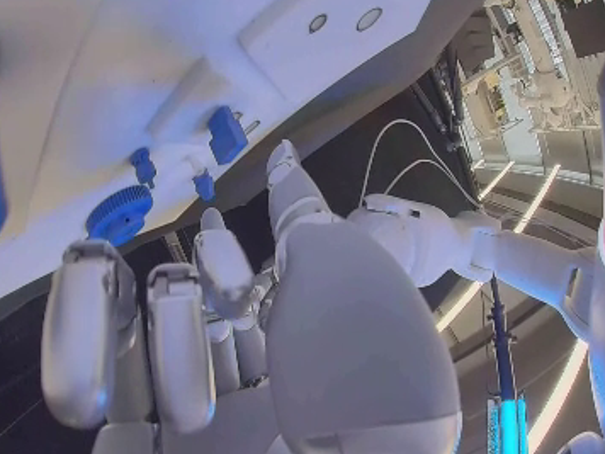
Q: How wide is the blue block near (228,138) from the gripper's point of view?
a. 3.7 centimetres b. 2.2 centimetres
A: b
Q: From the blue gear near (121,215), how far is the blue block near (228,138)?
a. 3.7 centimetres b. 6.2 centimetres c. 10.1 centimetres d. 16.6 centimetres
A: c
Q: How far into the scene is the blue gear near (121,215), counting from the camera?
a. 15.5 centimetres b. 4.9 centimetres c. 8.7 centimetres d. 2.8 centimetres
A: a
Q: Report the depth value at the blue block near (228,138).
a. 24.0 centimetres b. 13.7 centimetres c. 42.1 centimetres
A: b
